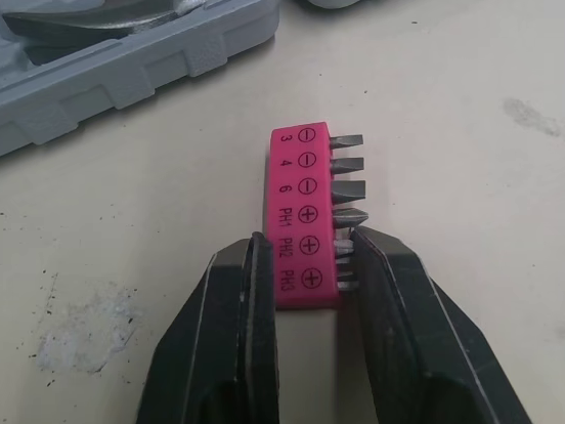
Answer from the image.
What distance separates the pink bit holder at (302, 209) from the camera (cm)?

That's 9.6 centimetres.

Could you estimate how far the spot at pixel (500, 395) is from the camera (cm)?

5.5 centimetres.

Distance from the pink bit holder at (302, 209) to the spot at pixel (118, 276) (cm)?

Estimated: 5.1 centimetres.

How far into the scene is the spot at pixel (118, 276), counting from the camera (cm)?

Close to 10.4 centimetres.

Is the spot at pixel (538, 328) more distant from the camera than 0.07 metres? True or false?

true

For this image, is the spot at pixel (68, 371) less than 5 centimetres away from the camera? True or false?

false

